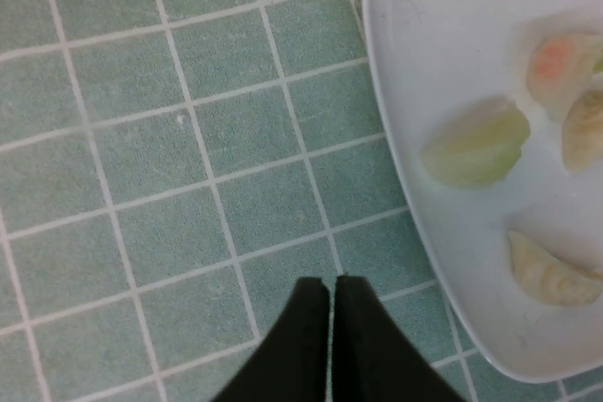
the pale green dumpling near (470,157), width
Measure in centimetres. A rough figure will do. 3 cm
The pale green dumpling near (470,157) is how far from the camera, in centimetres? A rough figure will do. 30 cm
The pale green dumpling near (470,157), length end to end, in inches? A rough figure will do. 2 in
